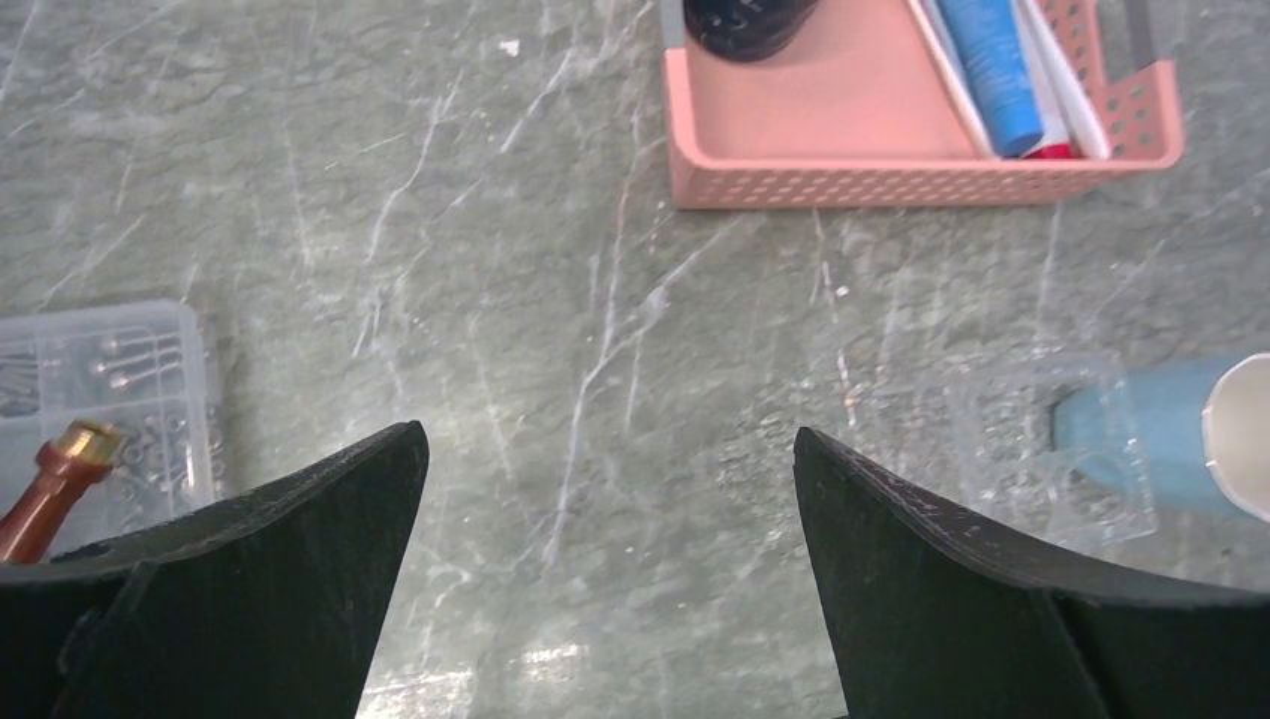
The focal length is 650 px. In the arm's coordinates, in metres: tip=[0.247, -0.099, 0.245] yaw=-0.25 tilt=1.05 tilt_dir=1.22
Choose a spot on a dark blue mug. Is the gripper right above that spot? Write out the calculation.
Dark blue mug: pixel (743, 29)
Spot straight below the gripper: (557, 453)
Offset right in the image ≈ 0.102 m
Offset up in the image ≈ 0.254 m
Image right, in the arm's axes = (cos(yaw), sin(yaw)) = (cos(-0.25), sin(-0.25)) = (0.969, -0.247)
Image up, in the arm's axes = (-sin(yaw), cos(yaw)) = (0.247, 0.969)
Move = offset right × image right + offset up × image up = 0.102 × (0.969, -0.247) + 0.254 × (0.247, 0.969) = (0.162, 0.221) m
Target = tip + move = (0.247, -0.099) + (0.162, 0.221) = (0.409, 0.122) m
Distance to move = √(0.162² + 0.221²) = 0.274 m
Lined up (within 0.02 m)? 0.274 ≥ 0.02, so no
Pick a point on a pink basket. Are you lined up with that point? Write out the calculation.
Pink basket: pixel (813, 128)
Spot straight below the gripper: (557, 453)
Offset right in the image ≈ 0.160 m
Offset up in the image ≈ 0.213 m
Image right, in the arm's axes = (cos(yaw), sin(yaw)) = (cos(-0.25), sin(-0.25)) = (0.969, -0.247)
Image up, in the arm's axes = (-sin(yaw), cos(yaw)) = (0.247, 0.969)
Move = offset right × image right + offset up × image up = 0.160 × (0.969, -0.247) + 0.213 × (0.247, 0.969) = (0.208, 0.167) m
Target = tip + move = (0.247, -0.099) + (0.208, 0.167) = (0.455, 0.068) m
Distance to move = √(0.208² + 0.167²) = 0.267 m
Lined up (within 0.02 m)? 0.267 ≥ 0.02, so no
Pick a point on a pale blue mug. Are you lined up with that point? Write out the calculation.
Pale blue mug: pixel (1201, 397)
Spot straight below the gripper: (557, 453)
Offset right in the image ≈ 0.305 m
Offset up in the image ≈ 0.028 m
Image right, in the arm's axes = (cos(yaw), sin(yaw)) = (cos(-0.25), sin(-0.25)) = (0.969, -0.247)
Image up, in the arm's axes = (-sin(yaw), cos(yaw)) = (0.247, 0.969)
Move = offset right × image right + offset up × image up = 0.305 × (0.969, -0.247) + 0.028 × (0.247, 0.969) = (0.302, -0.048) m
Target = tip + move = (0.247, -0.099) + (0.302, -0.048) = (0.549, -0.147) m
Distance to move = √(0.302² + (-0.048)²) = 0.306 m
Lined up (within 0.02 m)? 0.306 ≥ 0.02, so no
